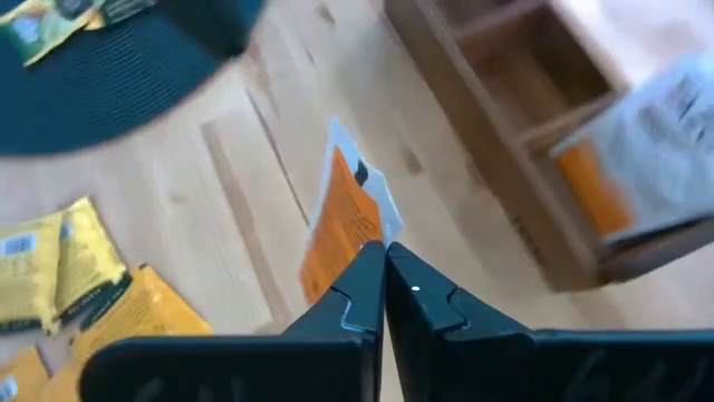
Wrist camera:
- Tell me the distance between the camera and pixel x=422, y=191. I need it in cm.
- 24.3 cm
- Find the distance between pixel x=498, y=202 and the camera. I need it in cm.
- 23.6 cm
- Depth of pixel x=66, y=116 from the viewer? I need it in cm.
- 28.6 cm
